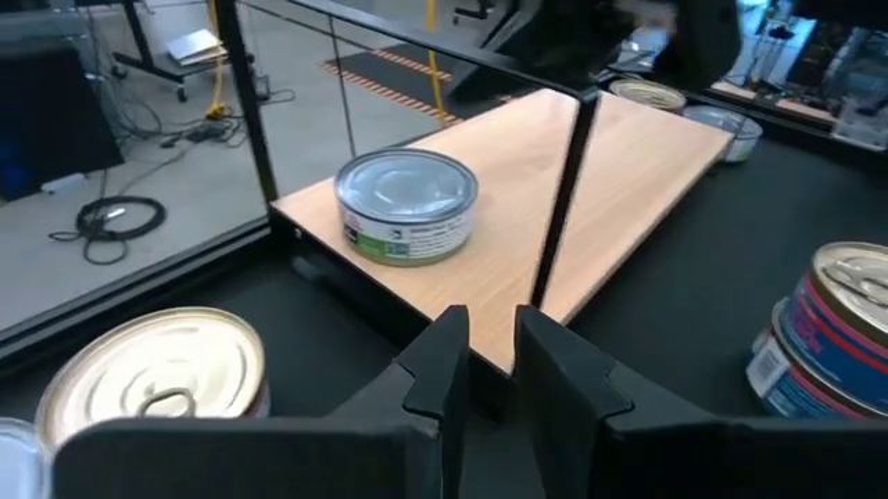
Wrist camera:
[request] From where the fingers are now, what move reaches the can located at x=405, y=187? Give all three directions. Tell me briefly.
[reply] I'd say 1.4 inches left, 0.0 inches up and 6.7 inches forward.
[request] How far should you strafe to line up with the light-brown shelf board located at x=652, y=153? Tell me briefly.
[reply] Probably 6.9 inches right.
[request] fingertips to the light-brown shelf board located at x=652, y=153, forward component along the gripper's pointing direction only? Tell me briefly.
[reply] 12.6 inches or so.
[request] My hand camera: how far up or down to the light-brown shelf board located at x=652, y=153 from my aim? Tell me briefly.
[reply] It's 0.1 inches up.
